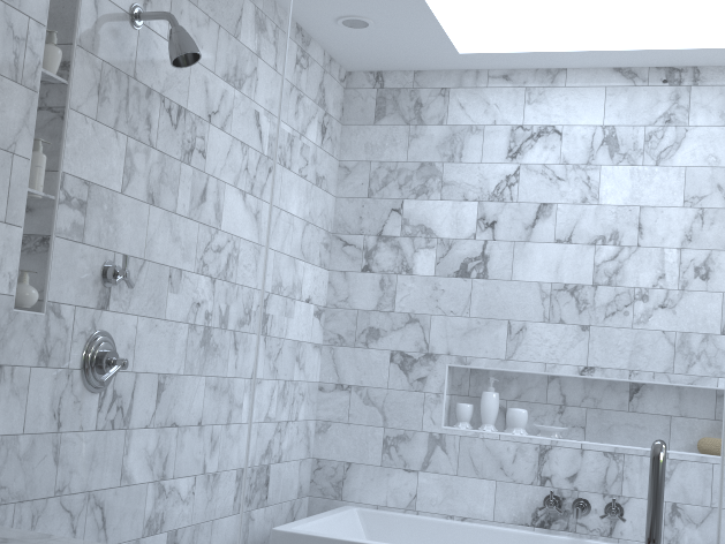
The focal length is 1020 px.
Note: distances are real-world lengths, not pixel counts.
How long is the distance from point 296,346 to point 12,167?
192cm

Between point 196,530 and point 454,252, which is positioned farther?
point 454,252

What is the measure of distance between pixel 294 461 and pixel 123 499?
1.27 m

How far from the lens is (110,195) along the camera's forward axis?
553 cm

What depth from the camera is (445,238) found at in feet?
21.2

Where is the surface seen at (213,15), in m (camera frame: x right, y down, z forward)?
(-0.93, -1.61, 6.40)

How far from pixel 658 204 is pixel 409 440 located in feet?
6.90

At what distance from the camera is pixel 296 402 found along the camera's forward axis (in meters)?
5.97

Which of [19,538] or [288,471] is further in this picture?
[288,471]

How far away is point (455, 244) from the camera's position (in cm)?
644

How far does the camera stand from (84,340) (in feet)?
16.6

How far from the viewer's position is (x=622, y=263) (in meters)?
6.17

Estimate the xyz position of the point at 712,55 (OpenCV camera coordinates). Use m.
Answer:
(2.21, -1.37, 6.58)

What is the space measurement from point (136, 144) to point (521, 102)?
259 cm

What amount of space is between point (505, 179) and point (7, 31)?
10.3 ft

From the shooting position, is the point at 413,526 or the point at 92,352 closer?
the point at 92,352

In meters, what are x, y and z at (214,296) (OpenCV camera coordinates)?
(-0.82, 0.14, 5.66)

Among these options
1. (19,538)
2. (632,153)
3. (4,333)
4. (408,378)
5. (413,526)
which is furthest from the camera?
(632,153)

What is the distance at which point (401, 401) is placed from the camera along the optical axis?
601 cm

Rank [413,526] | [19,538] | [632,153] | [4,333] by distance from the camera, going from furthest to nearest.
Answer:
[632,153], [413,526], [4,333], [19,538]

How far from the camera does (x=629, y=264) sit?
6158mm

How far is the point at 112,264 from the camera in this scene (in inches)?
210

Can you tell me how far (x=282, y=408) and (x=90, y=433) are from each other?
1298mm
